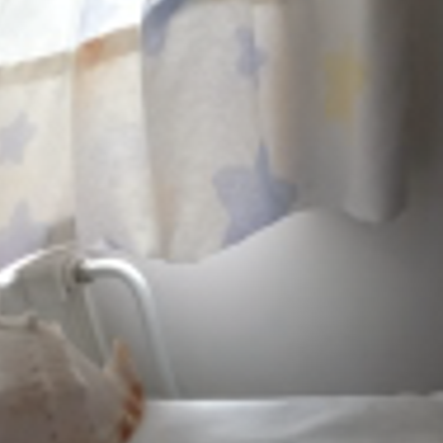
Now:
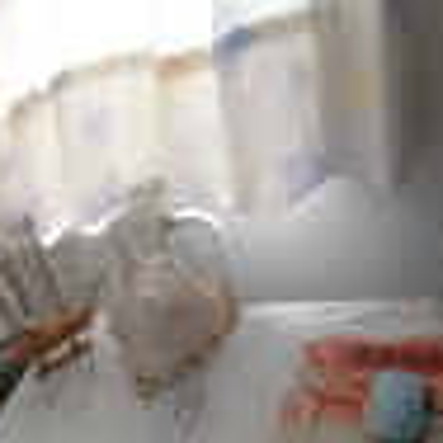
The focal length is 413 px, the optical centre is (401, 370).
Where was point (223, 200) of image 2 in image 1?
[142, 241]
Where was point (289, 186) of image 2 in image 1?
[227, 214]
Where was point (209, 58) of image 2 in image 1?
[138, 39]
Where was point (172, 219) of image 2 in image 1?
[84, 270]
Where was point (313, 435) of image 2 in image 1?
out of view
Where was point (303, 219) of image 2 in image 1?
[256, 276]
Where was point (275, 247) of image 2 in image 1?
[219, 317]
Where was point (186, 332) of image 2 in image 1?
[46, 441]
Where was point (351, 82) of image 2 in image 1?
[324, 70]
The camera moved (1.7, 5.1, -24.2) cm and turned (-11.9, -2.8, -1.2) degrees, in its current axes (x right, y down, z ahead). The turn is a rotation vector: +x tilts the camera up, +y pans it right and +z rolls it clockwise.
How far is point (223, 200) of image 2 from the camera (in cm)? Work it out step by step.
Match in image 1: (142, 241)
Lens distortion: too large to triangulate
Depth ≈ 61.4 cm
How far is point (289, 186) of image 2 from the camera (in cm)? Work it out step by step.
Match in image 1: (227, 214)
Lens distortion: too large to triangulate
Depth ≈ 58.3 cm
